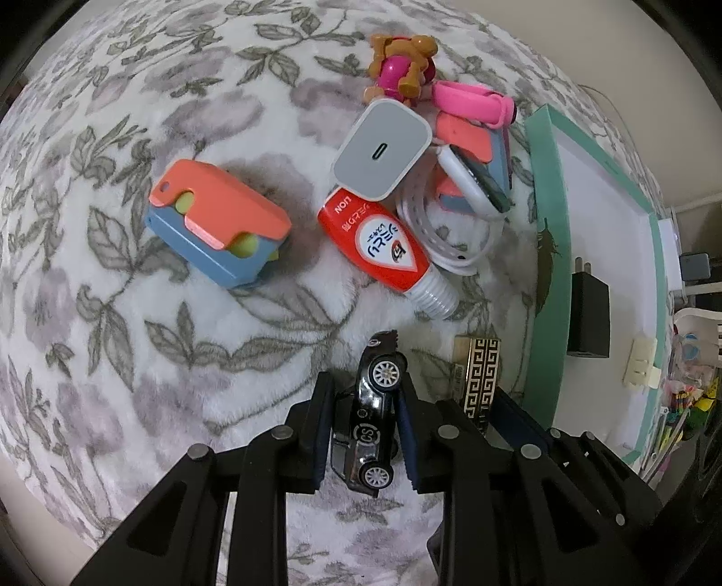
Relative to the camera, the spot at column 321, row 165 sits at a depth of 13 cm.
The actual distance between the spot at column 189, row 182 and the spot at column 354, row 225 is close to 8 cm.
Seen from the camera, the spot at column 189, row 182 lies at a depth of 10 cm.
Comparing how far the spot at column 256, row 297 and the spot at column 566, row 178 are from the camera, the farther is the spot at column 566, row 178.
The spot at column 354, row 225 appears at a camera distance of 11 cm.
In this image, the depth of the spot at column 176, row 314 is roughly 11 cm.
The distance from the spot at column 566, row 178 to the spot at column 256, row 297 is 25 cm.
